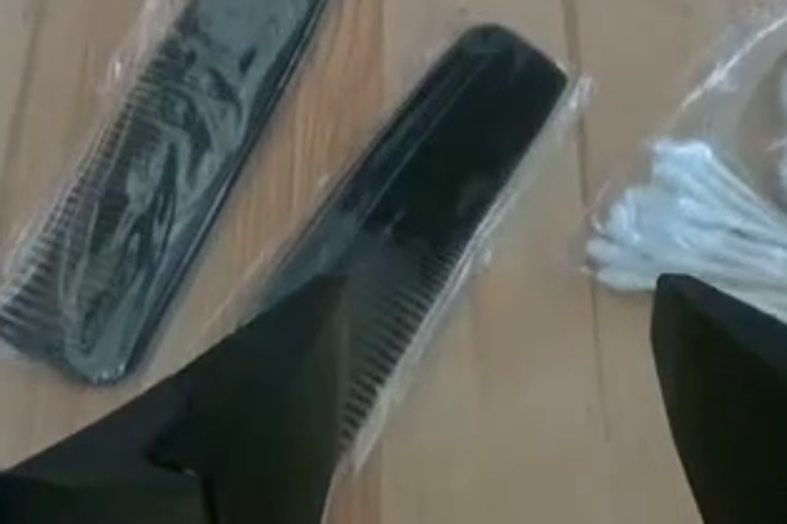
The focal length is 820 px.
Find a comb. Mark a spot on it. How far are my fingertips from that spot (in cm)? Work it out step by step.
Where the fingertips would meet: at (516, 313), depth ~ 11.0 cm
Comb: at (81, 304), depth ~ 15.5 cm
Forward = object depth - fingertip depth = 15.5 - 11.0 = 4.5 cm
Right of the fingertips ~ -7.9 cm
Down from the fingertips ~ 0.7 cm
Total distance = sqrt(forward**2 + right**2 + down**2) = sqrt(4.5**2 + (-7.9)**2 + 0.7**2) = 9.1 cm
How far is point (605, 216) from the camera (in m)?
0.174
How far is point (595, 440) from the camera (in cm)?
15.6
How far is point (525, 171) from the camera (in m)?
0.178
